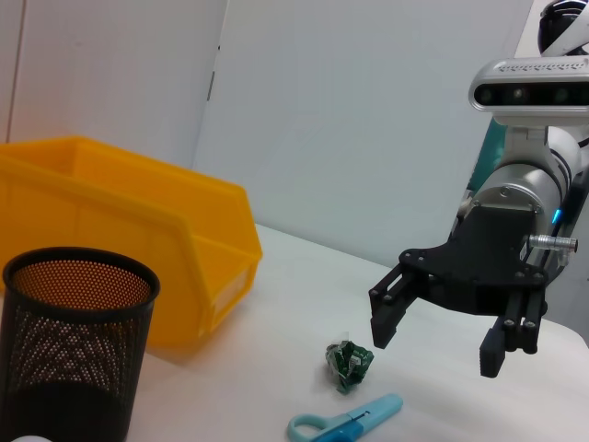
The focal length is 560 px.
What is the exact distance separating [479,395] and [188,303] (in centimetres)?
28.4

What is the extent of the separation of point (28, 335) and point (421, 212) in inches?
24.33

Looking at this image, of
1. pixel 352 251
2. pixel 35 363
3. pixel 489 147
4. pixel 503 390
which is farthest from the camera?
pixel 489 147

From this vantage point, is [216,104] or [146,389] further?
[216,104]

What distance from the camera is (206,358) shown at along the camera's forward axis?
46.2 centimetres

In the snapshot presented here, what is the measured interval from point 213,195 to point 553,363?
1.388 feet

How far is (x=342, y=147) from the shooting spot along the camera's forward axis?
2.672 ft

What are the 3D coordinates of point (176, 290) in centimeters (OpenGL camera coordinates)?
(-8.5, -5.1, -42.9)

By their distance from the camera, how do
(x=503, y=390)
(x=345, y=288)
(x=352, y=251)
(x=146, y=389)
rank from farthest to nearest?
(x=352, y=251), (x=345, y=288), (x=503, y=390), (x=146, y=389)

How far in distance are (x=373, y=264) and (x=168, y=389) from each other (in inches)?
17.80

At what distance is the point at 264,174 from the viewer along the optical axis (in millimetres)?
852

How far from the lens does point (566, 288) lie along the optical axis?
1.94 metres

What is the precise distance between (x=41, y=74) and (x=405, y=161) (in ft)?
1.60

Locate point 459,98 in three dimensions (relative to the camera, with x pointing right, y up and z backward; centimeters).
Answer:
(23.2, 16.8, -76.3)

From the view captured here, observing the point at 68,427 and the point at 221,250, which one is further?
the point at 221,250

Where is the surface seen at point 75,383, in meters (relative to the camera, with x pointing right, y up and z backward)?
(-0.112, -0.084, -0.298)

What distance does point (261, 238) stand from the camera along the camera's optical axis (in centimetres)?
80.0

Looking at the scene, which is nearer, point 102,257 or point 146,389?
point 102,257

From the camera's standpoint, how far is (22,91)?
478 mm

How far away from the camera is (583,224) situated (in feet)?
6.20

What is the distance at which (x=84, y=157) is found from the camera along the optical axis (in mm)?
561

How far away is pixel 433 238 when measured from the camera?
81.3cm

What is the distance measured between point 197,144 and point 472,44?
0.42m
